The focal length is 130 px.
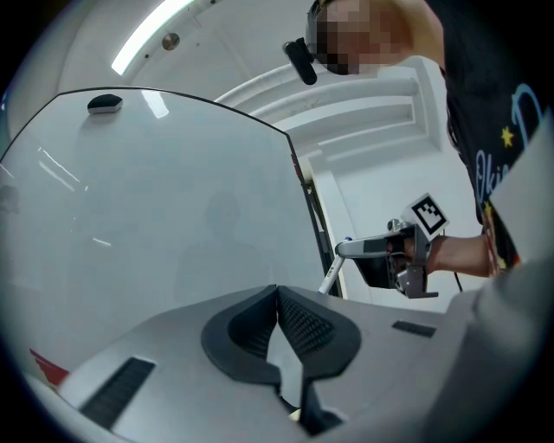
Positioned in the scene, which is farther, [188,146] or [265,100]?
[265,100]

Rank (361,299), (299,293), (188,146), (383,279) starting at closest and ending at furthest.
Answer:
(299,293) → (383,279) → (188,146) → (361,299)

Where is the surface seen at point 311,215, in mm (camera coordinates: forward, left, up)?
(411, -110, 19)

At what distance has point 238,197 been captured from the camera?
0.287m

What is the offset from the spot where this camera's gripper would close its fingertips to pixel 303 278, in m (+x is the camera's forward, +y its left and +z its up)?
(0.188, -0.056, -0.086)

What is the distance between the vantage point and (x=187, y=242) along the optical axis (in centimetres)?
19.5

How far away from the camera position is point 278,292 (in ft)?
0.333

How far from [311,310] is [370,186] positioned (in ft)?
2.744

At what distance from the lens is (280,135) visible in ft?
1.751

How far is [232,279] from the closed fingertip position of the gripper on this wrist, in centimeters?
14.5

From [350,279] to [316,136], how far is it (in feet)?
3.318

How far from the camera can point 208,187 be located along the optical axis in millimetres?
253

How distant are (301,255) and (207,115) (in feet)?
1.733

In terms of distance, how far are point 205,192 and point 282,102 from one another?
2.661 feet

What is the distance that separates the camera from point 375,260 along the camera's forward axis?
0.562 feet

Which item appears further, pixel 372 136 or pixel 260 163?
pixel 372 136

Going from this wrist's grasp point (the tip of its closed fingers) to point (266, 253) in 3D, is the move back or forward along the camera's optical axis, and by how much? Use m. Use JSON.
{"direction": "forward", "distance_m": 0.162}

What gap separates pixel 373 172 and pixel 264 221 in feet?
2.590

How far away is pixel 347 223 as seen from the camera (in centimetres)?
61.6

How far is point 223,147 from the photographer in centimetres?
32.0

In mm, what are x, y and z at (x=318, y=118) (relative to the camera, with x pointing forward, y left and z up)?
(767, -299, 736)

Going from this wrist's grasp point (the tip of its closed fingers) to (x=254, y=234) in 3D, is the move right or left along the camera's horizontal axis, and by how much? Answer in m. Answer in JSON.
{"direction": "left", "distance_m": 0.055}

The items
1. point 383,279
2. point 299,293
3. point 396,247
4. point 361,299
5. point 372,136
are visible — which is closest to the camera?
point 299,293

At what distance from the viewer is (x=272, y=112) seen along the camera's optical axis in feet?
2.266

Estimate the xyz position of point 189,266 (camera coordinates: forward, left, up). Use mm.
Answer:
(183, 143, -74)

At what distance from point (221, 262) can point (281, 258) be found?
132 mm

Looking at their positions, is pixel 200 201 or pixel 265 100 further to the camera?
pixel 265 100
